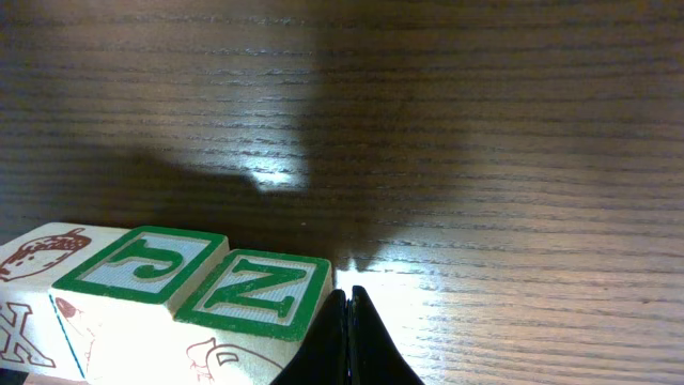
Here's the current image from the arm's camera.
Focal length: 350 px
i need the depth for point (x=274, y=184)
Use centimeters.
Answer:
approx. 9.7cm
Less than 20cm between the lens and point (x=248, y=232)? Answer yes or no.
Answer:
yes
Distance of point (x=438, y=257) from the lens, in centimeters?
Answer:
approx. 10.1cm
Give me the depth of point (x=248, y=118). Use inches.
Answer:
approx. 3.5in
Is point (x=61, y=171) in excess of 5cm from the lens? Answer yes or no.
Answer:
yes
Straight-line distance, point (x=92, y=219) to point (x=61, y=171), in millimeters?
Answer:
approx. 16mm
